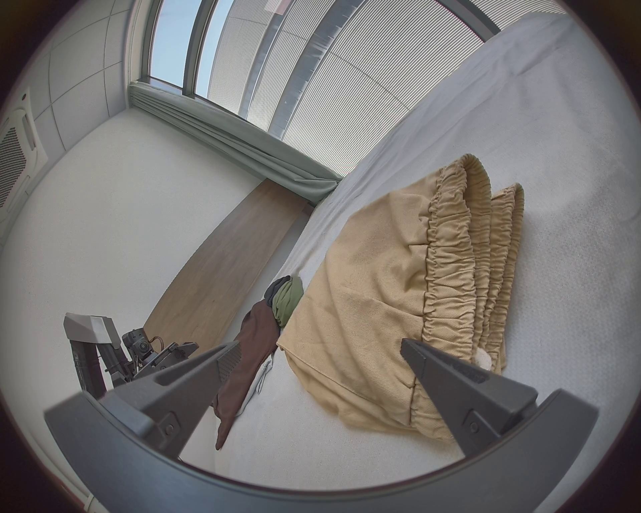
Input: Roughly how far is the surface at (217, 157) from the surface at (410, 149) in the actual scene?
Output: 146.5 centimetres.
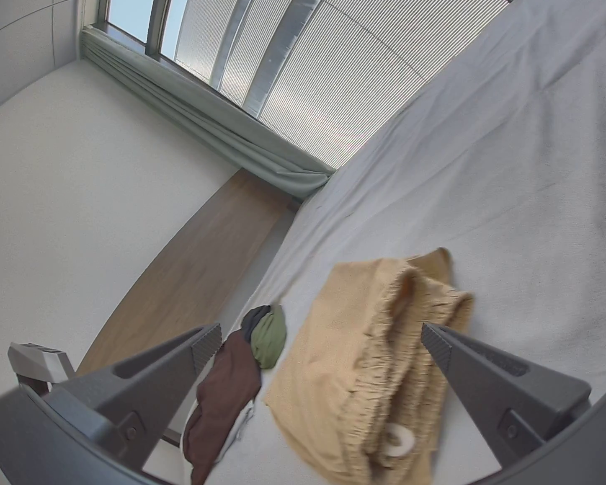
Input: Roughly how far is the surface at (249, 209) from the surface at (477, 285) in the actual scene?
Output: 121.3 centimetres.
